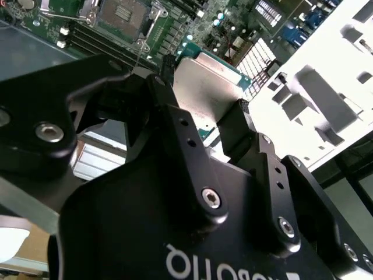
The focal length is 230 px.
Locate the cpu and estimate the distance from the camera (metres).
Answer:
(205, 87), 0.149 metres

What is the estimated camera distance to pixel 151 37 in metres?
0.331

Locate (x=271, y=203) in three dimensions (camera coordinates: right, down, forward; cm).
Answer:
(3.1, 2.3, 8.2)

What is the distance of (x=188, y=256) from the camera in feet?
0.200

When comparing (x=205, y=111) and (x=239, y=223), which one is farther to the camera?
(x=205, y=111)

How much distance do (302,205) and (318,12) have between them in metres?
0.188

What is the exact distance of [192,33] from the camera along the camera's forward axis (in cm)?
32.7

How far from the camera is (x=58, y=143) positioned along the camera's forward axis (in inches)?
2.45

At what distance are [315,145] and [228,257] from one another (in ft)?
1.694

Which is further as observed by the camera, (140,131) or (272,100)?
(272,100)

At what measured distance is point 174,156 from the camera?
7.7 cm

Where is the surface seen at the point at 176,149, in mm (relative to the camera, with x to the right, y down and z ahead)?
(-3, 3, 78)

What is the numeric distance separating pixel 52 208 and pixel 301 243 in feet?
0.280

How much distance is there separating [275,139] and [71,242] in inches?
18.38

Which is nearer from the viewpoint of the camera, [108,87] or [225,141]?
[108,87]

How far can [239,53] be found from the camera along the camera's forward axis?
12.91 inches

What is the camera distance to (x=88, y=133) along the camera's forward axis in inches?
17.88

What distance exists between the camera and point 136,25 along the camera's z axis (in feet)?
1.046
